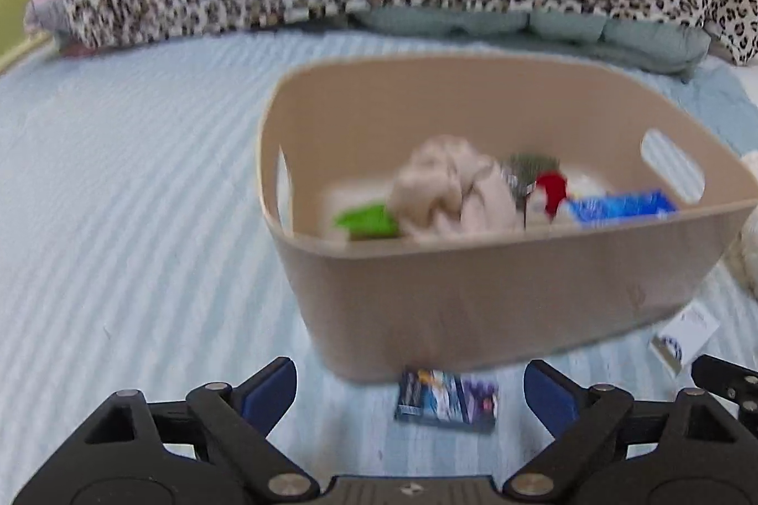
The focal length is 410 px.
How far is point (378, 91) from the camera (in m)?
0.287
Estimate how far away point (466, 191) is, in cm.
25.7
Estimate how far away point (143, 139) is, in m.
0.368
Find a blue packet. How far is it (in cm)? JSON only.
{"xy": [622, 206], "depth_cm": 24.2}
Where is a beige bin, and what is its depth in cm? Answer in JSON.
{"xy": [500, 286], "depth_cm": 16.1}
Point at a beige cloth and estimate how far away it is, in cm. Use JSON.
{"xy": [450, 192], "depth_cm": 24.7}
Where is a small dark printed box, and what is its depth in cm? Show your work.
Position in the image: (447, 400)
Edge pixels: (398, 393), (498, 408)
Size in the image = sqrt((498 - 398)^2 + (408 - 393)^2) = 101 px
Real size: about 5.0 cm
Distance = focal length * real size / size in the image = 410 * 5.0 / 101 = 20.3 cm
